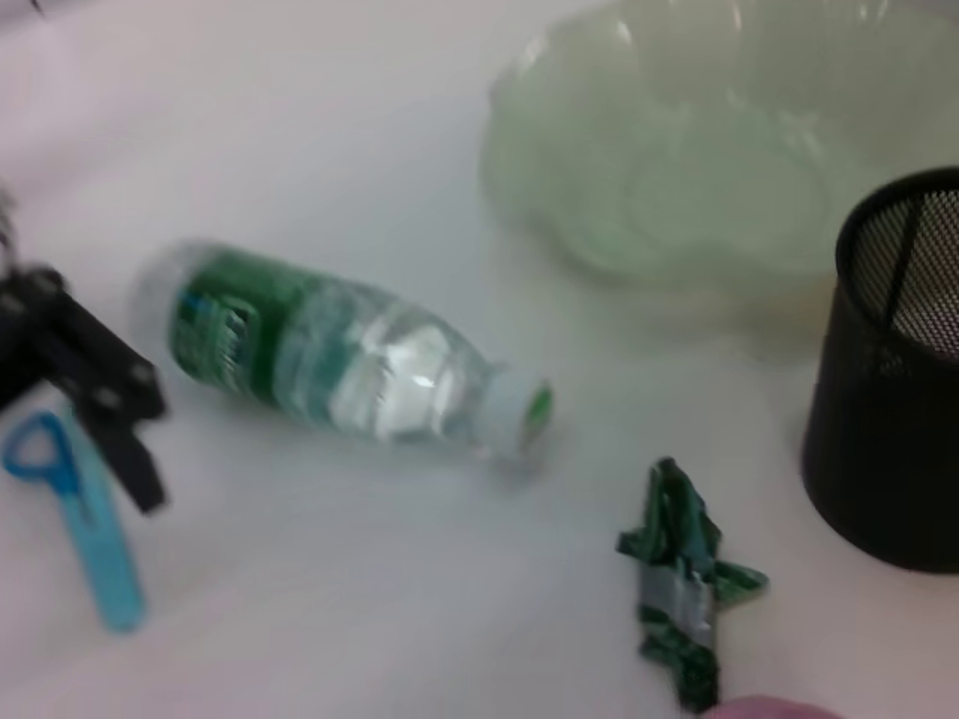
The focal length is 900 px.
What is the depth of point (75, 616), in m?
0.336
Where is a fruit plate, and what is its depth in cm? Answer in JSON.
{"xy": [706, 134], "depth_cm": 45.9}
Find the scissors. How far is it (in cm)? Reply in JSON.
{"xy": [83, 508], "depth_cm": 36.0}
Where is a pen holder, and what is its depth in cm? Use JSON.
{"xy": [899, 376], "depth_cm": 24.4}
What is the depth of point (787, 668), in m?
0.286
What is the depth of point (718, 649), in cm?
29.3
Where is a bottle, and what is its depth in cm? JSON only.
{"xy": [346, 361], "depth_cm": 33.1}
